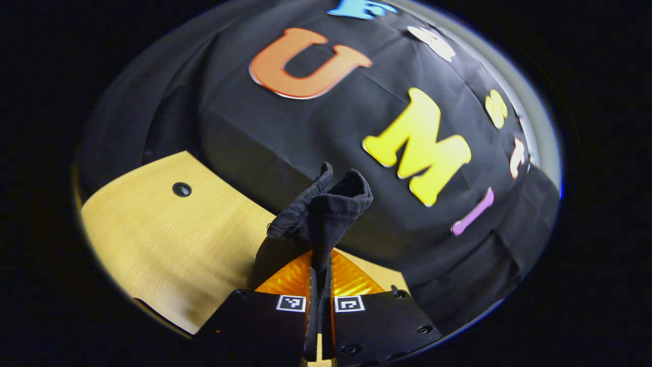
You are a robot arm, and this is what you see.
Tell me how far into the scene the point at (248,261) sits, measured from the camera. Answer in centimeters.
The depth is 27.2 centimeters.
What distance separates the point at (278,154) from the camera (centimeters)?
Close to 38.9 centimeters.
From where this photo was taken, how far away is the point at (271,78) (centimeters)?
The camera is 31.2 centimeters from the point at (271,78).
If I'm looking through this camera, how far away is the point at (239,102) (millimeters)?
About 331 millimeters from the camera.
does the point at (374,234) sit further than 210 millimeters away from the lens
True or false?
True.
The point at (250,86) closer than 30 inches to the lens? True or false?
True.
